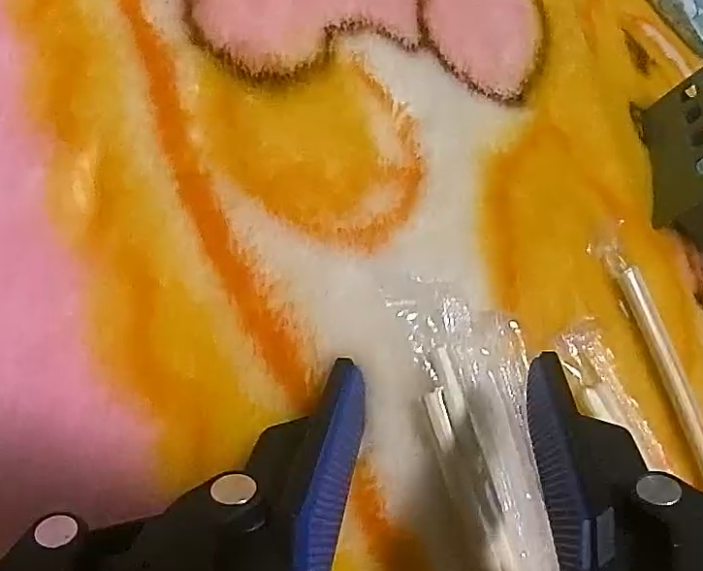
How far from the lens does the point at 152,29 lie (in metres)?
0.126

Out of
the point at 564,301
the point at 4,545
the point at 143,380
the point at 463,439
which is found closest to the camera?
the point at 4,545

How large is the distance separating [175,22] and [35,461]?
102 mm

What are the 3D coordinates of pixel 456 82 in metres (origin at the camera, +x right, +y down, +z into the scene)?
(0.031, -0.062, 0.172)

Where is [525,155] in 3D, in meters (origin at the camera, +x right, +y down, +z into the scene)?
(0.053, -0.040, 0.177)

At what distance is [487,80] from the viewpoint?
18.1 centimetres

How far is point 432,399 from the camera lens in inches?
5.08

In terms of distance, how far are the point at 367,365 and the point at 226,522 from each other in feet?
0.185

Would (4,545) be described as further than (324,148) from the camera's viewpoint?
No

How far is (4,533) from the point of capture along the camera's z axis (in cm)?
8.0

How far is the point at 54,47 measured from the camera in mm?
112

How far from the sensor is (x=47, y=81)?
0.358 ft

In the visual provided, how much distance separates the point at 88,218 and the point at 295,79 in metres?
0.064

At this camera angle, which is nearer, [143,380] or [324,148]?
[143,380]

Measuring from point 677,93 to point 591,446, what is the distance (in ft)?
0.655

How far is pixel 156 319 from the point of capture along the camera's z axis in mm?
107

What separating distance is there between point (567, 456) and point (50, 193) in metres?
0.103

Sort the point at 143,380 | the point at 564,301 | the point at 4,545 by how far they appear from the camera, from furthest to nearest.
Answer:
the point at 564,301
the point at 143,380
the point at 4,545

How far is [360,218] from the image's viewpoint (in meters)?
0.138

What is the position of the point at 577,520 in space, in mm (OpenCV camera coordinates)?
(31, 34, 75)

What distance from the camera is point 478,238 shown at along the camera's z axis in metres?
0.154

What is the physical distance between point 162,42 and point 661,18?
12.01 inches

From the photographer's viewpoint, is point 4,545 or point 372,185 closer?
point 4,545
